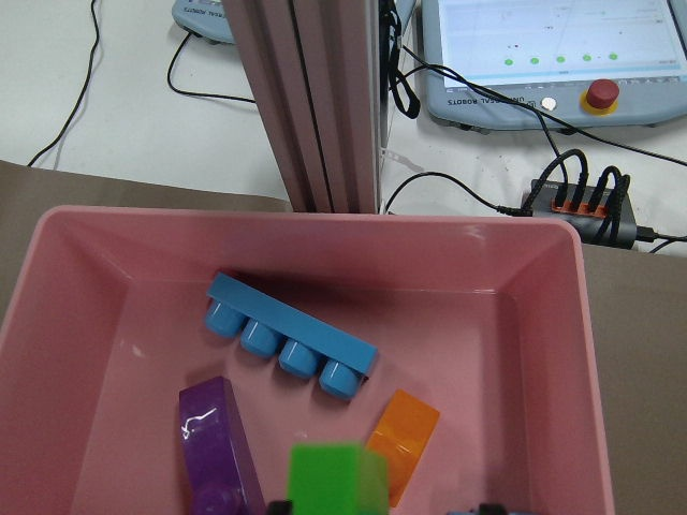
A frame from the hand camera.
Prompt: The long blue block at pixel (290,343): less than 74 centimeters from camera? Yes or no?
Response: Yes

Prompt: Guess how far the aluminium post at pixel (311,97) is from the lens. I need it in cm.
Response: 24.8 centimeters

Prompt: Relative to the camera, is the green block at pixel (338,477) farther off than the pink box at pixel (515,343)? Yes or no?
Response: No

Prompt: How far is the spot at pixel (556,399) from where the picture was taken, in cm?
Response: 28.4 centimeters

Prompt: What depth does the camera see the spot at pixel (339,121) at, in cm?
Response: 26.3 centimeters

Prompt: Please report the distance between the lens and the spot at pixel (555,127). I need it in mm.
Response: 518 millimeters

